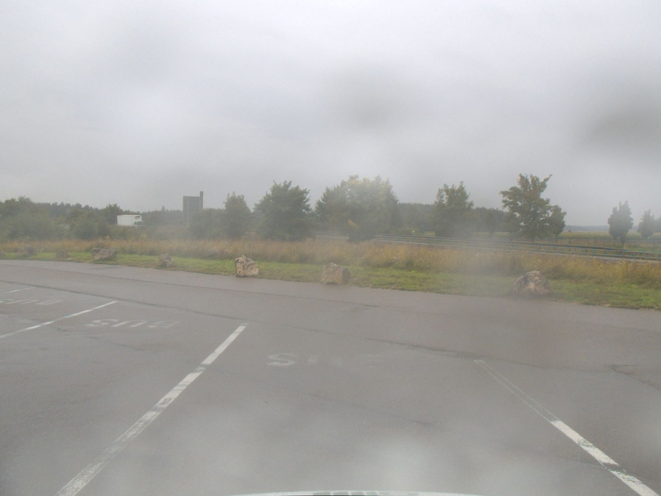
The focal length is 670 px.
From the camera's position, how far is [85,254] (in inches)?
1471

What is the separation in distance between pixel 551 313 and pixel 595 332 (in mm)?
2437

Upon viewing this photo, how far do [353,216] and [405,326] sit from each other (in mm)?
44980

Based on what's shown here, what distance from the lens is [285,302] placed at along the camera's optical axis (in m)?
15.9

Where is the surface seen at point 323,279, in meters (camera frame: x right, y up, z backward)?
(-0.21, -0.92, -20.57)

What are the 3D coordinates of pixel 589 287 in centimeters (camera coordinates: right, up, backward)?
(641, -93, -1650)

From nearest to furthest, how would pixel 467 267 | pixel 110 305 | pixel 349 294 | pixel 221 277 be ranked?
pixel 110 305, pixel 349 294, pixel 467 267, pixel 221 277

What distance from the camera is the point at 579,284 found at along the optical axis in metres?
16.9

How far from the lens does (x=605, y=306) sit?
14.5m

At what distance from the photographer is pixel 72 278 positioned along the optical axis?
23.4m

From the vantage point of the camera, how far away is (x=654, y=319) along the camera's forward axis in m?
12.3

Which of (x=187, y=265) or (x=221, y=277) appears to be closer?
(x=221, y=277)

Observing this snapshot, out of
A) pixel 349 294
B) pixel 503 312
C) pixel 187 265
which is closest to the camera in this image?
pixel 503 312

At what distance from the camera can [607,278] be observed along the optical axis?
17.4 m

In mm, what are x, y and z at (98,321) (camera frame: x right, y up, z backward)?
(-4333, -1310, -12445)

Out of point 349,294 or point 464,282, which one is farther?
point 464,282

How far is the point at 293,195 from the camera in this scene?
76.1 meters

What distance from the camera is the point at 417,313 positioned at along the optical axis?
13.7 metres

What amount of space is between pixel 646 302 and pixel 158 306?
10.7 metres

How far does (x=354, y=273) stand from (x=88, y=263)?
52.7ft

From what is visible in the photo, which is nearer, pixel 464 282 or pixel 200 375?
pixel 200 375

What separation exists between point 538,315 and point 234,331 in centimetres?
598

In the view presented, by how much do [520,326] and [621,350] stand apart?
2.46 metres
